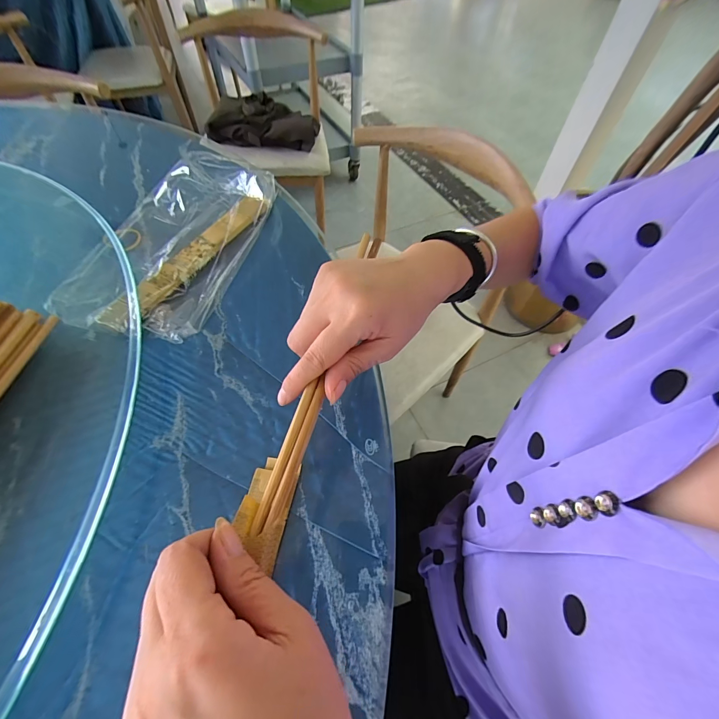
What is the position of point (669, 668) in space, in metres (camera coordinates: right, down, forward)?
(0.120, 0.120, 0.133)

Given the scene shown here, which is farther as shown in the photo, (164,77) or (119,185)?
(164,77)

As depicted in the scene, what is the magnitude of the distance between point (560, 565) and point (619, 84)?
1170 millimetres

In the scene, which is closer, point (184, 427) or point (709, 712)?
point (709, 712)

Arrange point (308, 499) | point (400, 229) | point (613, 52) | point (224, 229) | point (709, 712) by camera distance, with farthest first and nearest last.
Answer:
point (400, 229)
point (613, 52)
point (224, 229)
point (308, 499)
point (709, 712)

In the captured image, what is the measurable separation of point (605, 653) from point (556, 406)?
0.119 meters

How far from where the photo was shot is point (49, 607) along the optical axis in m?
0.241

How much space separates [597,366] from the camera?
0.199 meters

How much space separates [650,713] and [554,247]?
0.316 m

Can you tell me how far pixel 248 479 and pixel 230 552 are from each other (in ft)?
0.449

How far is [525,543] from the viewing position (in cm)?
22.1

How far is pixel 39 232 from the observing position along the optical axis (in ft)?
1.400

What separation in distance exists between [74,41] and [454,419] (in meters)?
2.411

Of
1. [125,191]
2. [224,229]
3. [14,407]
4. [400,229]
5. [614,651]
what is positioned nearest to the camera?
[614,651]

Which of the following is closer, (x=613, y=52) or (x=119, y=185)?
(x=119, y=185)

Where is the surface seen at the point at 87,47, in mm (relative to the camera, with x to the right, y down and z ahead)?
(-1319, -1515, 1669)

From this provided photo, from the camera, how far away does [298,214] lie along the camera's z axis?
0.498 meters

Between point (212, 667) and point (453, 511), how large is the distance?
31.5 centimetres

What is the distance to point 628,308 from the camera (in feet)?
0.750

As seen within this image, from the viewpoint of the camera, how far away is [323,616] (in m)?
0.246

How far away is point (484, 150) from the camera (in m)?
0.675

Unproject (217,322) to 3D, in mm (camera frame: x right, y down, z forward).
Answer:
(-159, -41, 384)

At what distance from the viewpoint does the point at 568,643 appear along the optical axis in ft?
0.563
